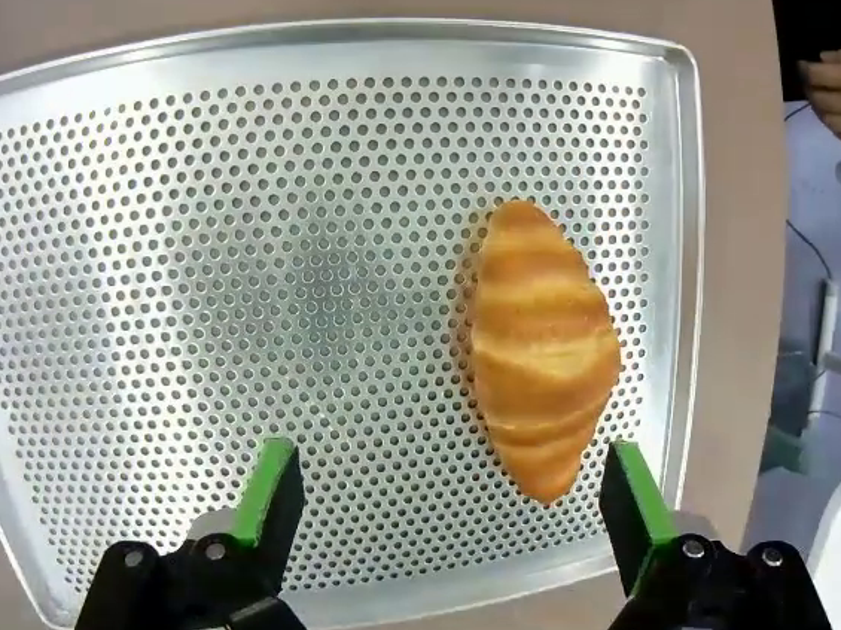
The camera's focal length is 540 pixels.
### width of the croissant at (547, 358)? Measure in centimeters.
6.3 cm

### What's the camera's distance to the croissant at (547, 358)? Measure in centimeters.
21.3 cm

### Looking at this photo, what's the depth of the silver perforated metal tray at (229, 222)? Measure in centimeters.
22.1 cm

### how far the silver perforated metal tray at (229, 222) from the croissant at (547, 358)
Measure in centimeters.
14.7 cm

